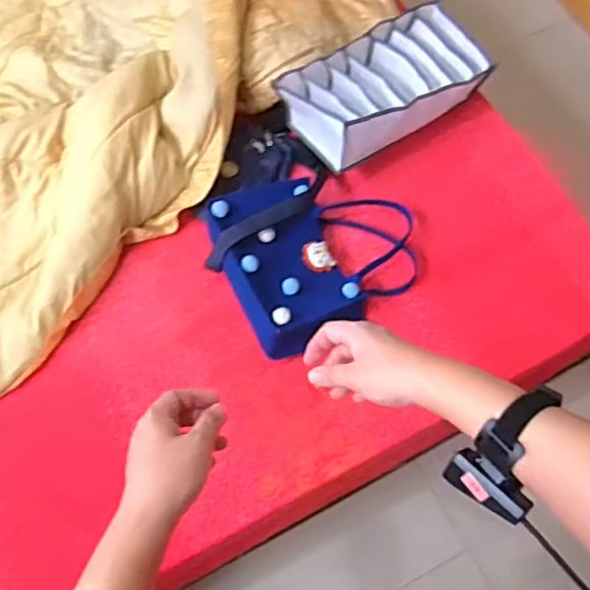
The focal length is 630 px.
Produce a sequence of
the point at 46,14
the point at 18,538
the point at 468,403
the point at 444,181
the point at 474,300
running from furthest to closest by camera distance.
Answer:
the point at 46,14, the point at 444,181, the point at 474,300, the point at 18,538, the point at 468,403

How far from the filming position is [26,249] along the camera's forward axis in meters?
1.234

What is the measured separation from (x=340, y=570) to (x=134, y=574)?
1.153 meters

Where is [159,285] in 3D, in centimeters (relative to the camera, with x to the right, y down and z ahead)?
(-26.1, -1.3, 122.1)

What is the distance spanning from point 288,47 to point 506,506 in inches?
39.97

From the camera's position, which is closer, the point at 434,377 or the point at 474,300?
the point at 434,377

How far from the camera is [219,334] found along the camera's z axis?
1.164 meters

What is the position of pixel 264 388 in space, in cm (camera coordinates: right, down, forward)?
(-5.3, 17.0, 110.7)

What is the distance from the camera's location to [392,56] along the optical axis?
1256 mm

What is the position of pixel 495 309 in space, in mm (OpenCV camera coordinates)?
(369, 31, 1157)

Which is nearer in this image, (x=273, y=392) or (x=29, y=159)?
(x=273, y=392)

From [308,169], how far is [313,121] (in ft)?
0.350

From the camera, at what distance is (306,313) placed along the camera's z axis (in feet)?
3.490

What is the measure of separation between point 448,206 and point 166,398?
86.9 cm

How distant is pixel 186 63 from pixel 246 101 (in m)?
0.133

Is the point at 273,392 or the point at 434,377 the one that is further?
the point at 273,392

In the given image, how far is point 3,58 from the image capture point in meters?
1.429

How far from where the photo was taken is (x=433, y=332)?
112.4 centimetres

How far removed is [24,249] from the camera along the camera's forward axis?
1.234 meters

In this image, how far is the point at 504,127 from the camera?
1.318 meters

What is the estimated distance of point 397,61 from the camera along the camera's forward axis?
4.116ft

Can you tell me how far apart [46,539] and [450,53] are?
1.147m

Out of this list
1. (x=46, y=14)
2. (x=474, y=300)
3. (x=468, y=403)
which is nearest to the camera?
(x=468, y=403)
